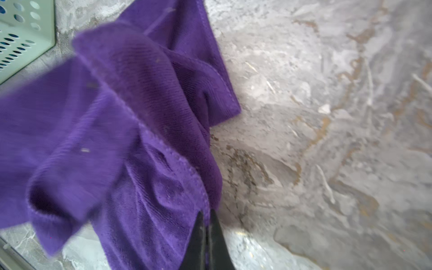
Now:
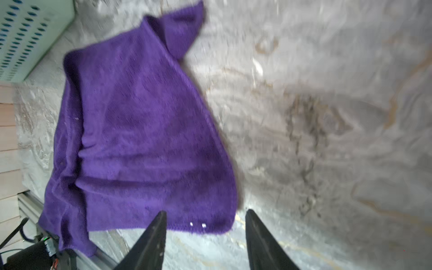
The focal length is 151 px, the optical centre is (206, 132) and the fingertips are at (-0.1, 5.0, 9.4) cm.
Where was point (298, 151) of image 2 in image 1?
[236, 196]
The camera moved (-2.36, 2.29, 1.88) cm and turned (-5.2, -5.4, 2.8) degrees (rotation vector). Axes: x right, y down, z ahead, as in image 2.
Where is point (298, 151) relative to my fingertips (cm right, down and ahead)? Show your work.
Same point in image 1: (236, 196)
Lens distortion: small
Corrected for the turn = (236, 196) rotated by (5.2, 5.4, -2.8) degrees = (253, 180)
Parallax in x = 253 - 298 = -45 px
Pixels from centre = 253 - 206 = 47 px
Depth = (focal length · move right - pixels from centre · move ahead) / parallax = (151 · (-2.36) - 47 · 1.88) / (-45) = (-356.36 - 88.36) / (-45) = -444.72 / (-45) = 9.9 cm
Right of the camera ≈ 6.1 cm
Down from the camera ≈ 1.1 cm
From the fingertips = (right, down, depth) - fingertips = (6.1, 1.1, 9.9) - (-0.1, 5.0, 9.4) = (6.2, -3.9, 0.5) cm
Is that point where the fingertips would close? no
